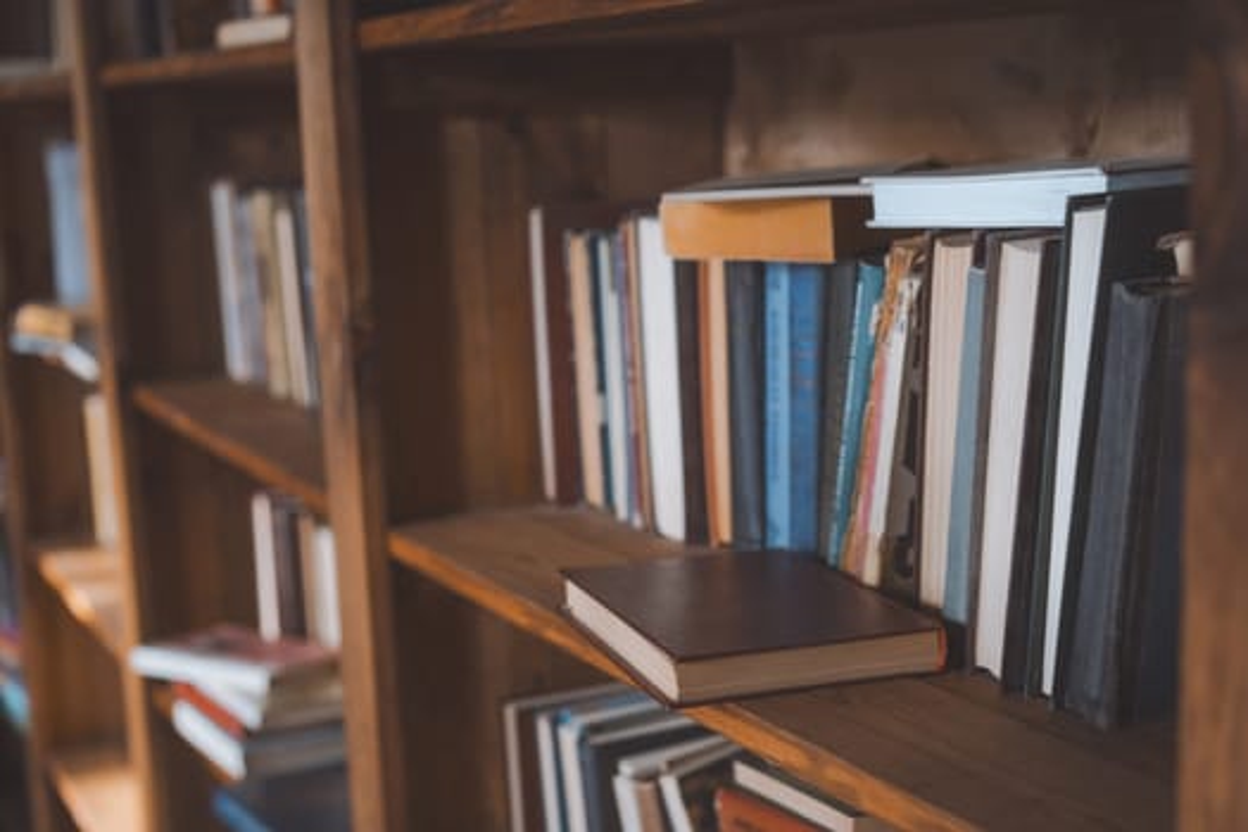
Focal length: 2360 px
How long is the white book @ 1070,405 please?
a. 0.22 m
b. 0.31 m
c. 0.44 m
a.
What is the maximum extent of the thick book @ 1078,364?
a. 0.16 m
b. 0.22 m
b.
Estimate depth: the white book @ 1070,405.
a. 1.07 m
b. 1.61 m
a.
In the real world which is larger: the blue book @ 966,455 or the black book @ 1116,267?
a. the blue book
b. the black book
b.
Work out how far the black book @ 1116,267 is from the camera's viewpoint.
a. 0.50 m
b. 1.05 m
b.
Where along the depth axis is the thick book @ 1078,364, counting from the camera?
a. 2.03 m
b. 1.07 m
b.
